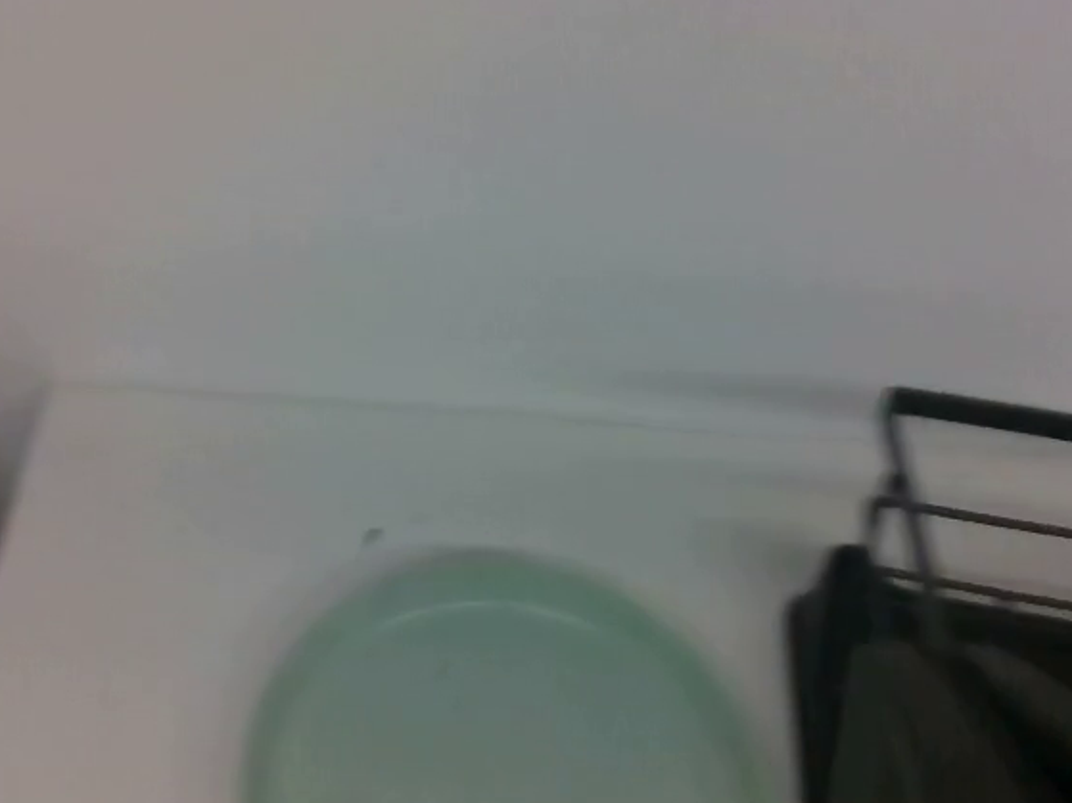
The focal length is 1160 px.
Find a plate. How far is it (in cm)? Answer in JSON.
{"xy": [495, 738], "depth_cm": 45.2}
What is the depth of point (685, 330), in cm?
54.0
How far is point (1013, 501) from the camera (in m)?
0.588
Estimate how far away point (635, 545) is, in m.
0.525
